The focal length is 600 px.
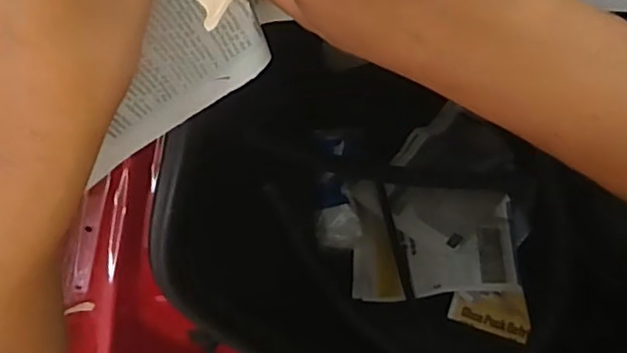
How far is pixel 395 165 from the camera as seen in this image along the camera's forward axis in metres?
1.038

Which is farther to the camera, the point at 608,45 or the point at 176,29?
the point at 176,29

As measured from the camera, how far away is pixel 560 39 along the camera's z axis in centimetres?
24.1

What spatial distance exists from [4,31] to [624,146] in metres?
0.239

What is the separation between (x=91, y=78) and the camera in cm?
23.0

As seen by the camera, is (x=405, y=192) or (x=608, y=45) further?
(x=405, y=192)

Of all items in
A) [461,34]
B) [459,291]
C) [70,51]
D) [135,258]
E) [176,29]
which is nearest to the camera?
[70,51]

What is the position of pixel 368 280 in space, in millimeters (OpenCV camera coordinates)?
(95, 180, 1041)

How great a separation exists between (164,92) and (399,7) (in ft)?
0.494

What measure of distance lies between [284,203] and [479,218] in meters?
0.325

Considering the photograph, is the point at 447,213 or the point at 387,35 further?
the point at 447,213

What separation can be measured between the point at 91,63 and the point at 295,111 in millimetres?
744

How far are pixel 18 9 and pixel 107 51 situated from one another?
3.5cm

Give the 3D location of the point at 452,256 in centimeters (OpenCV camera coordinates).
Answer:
(22.3, 12.8, 96.4)

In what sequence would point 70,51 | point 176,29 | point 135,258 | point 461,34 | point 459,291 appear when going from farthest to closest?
1. point 459,291
2. point 135,258
3. point 176,29
4. point 461,34
5. point 70,51

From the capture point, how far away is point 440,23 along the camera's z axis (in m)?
0.244

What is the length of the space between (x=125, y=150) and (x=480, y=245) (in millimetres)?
756

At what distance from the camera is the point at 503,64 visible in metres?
0.247

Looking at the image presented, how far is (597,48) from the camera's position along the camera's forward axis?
0.241 m

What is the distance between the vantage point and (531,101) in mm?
254

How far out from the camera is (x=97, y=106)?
237 millimetres

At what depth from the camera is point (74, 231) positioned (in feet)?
1.382

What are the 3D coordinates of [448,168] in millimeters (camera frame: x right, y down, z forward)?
(226, -13, 1006)
